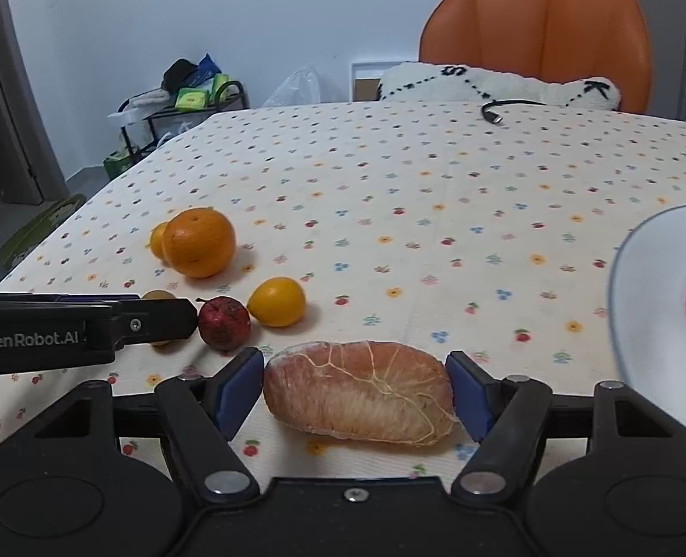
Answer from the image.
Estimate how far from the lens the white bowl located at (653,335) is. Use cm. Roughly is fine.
15 cm
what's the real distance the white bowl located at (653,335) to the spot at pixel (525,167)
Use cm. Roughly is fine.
19 cm
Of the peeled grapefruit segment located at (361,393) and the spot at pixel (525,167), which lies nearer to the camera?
The peeled grapefruit segment located at (361,393)
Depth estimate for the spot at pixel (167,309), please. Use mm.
175 mm
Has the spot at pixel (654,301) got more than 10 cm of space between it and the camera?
Yes
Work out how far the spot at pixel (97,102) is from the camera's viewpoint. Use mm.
2065 mm
